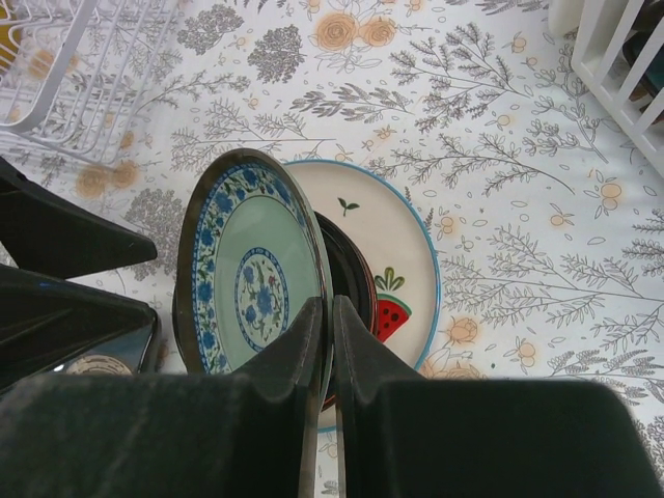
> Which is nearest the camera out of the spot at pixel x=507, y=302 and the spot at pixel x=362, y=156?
the spot at pixel x=507, y=302
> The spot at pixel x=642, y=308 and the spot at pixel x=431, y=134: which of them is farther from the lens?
the spot at pixel x=431, y=134
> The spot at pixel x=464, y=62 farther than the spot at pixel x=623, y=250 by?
0.057 m
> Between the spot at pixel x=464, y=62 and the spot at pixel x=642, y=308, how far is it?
0.230 m
